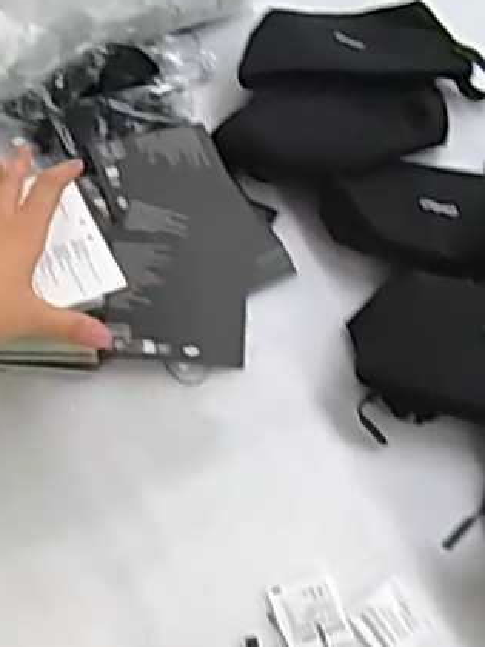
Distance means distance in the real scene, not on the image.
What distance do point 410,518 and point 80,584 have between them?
0.206m

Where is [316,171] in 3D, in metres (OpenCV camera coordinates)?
(0.056, -0.116, 0.709)

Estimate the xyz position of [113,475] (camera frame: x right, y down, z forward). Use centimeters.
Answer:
(-8.2, 9.5, 59.1)

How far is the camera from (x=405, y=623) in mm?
560

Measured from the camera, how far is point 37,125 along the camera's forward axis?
2.271 ft

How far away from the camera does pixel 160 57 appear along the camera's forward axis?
73.3cm

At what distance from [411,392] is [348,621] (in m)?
0.150

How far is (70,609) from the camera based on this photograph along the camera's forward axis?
54.7 cm

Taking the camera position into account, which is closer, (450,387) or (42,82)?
(450,387)

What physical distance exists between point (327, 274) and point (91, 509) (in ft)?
0.787

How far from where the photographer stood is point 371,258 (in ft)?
2.248

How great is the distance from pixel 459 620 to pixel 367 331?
7.45 inches

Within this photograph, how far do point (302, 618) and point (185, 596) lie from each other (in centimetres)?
7.0

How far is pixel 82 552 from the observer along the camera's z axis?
56.5 centimetres

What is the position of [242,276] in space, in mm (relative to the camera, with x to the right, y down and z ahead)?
(0, -34, 662)

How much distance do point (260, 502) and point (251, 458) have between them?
3.0 cm

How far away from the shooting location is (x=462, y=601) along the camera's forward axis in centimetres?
57.0

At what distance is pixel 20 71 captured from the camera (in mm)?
697

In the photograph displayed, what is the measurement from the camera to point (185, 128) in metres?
0.701
